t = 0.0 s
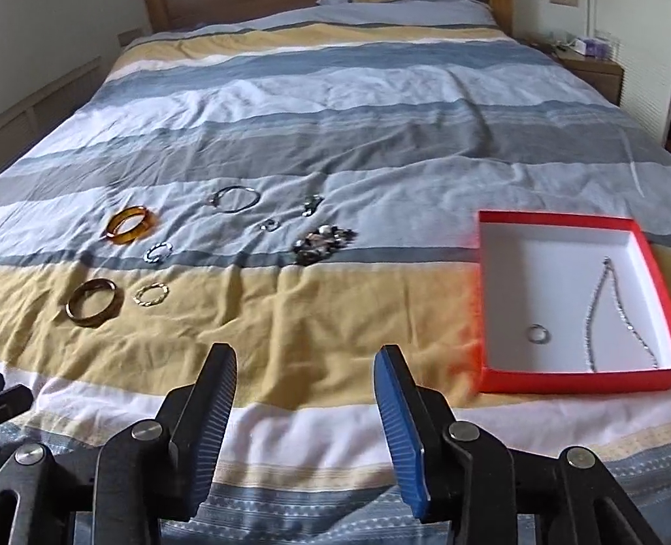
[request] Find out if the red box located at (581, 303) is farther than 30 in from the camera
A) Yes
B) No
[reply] B
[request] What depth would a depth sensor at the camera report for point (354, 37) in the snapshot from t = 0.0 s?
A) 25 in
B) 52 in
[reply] B
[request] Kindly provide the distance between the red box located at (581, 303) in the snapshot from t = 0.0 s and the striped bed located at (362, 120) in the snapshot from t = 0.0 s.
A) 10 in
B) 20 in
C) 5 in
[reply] B
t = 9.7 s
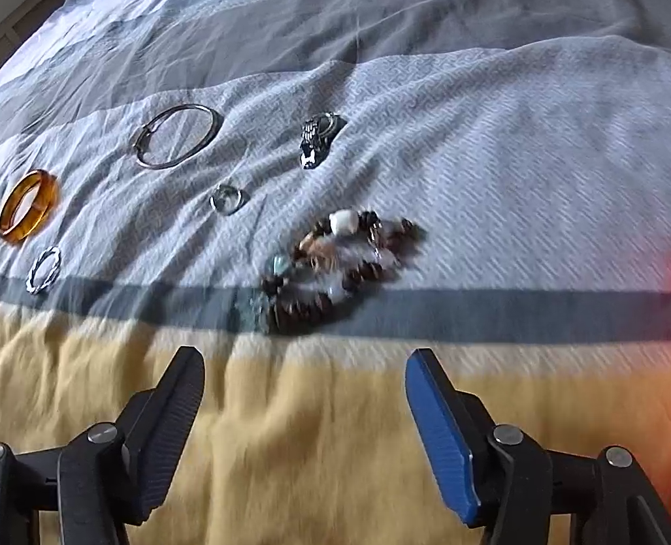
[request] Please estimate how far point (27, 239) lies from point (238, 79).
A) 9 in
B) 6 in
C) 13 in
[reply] A
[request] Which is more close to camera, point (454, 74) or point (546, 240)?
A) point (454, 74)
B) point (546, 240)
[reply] B
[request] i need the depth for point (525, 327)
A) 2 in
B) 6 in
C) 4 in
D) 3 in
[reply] B
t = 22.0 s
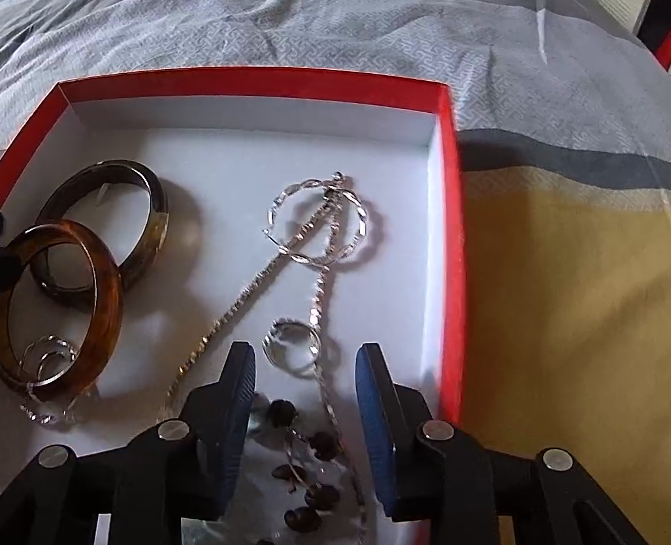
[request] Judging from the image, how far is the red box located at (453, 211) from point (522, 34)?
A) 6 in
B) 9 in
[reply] B
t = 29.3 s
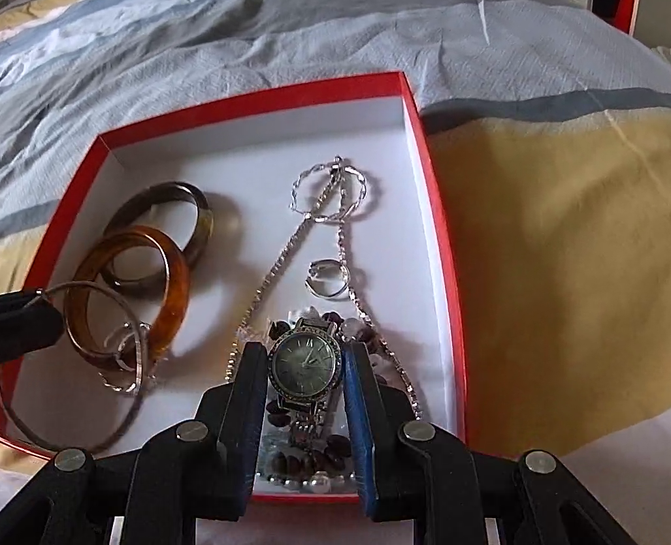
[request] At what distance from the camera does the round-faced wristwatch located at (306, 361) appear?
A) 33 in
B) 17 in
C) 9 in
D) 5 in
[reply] D
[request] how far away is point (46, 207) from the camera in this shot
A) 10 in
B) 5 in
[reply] A
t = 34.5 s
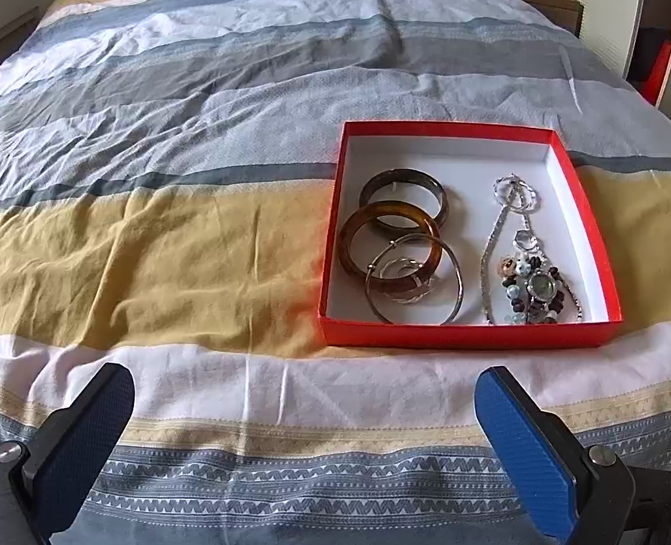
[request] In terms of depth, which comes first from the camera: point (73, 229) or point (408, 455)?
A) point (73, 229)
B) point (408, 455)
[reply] B
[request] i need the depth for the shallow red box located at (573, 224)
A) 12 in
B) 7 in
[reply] A
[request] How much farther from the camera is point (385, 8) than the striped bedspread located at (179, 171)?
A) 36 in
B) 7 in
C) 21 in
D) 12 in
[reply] D
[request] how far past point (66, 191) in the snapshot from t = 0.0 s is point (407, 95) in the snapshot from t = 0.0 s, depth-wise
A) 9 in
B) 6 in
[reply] B
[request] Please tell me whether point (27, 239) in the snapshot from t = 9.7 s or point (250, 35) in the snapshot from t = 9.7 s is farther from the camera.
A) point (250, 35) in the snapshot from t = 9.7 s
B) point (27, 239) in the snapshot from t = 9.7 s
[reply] A
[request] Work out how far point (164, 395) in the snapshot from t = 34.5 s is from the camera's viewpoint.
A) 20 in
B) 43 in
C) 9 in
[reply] C
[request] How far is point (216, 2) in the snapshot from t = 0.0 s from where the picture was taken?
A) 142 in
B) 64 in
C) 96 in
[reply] B
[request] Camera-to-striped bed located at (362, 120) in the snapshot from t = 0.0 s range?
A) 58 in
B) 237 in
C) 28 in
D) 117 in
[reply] C
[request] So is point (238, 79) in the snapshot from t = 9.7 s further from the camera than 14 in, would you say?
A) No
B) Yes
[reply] A
